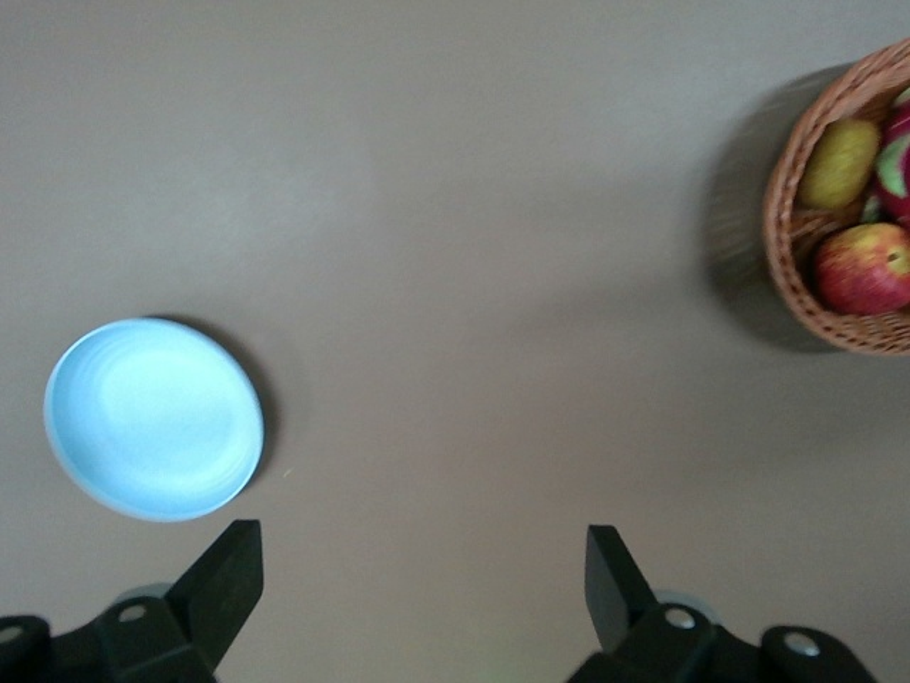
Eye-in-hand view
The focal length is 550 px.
the apple @ column 862, row 265 horizontal side vs hand - Right.
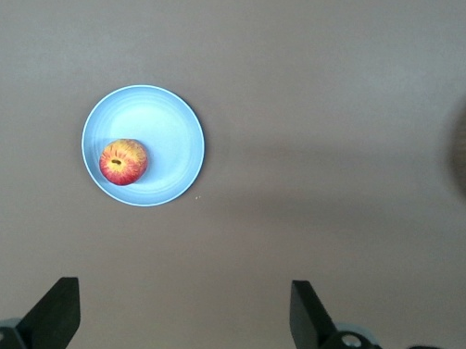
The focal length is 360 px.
the apple @ column 122, row 162 horizontal side vs hand - Left.
